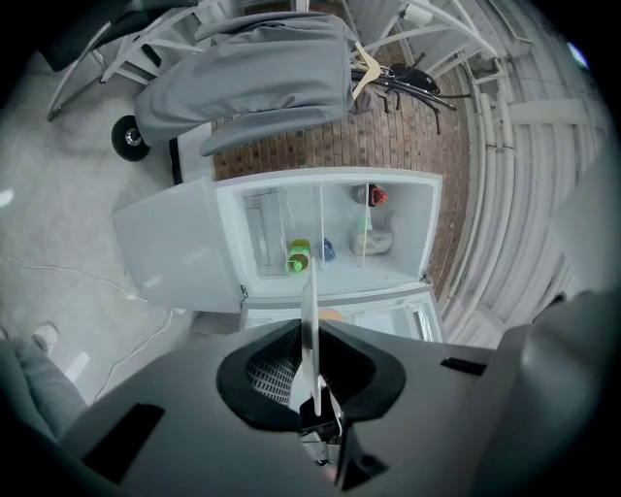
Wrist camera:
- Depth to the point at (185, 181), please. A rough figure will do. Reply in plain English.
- Around 82 cm.
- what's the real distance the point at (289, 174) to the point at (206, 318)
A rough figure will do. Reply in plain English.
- Around 117 cm, point to point.
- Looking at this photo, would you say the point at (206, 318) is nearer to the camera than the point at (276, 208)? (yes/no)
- No
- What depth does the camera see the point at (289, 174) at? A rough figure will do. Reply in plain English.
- Roughly 41 cm.
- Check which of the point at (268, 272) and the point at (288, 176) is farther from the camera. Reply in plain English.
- The point at (268, 272) is further.
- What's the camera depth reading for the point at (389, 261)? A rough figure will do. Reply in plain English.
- 73 cm.
